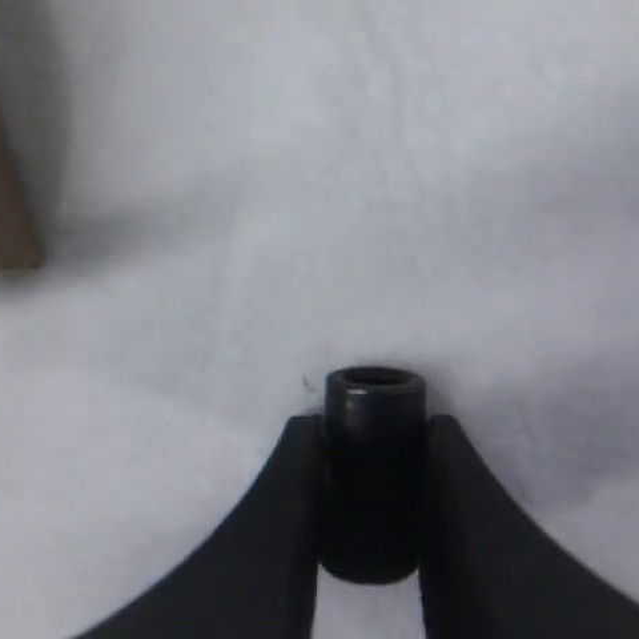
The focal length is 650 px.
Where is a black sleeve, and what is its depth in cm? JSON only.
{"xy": [374, 506], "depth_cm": 10.6}
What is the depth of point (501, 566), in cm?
7.3
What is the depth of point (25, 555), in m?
0.132
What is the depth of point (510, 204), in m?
0.124
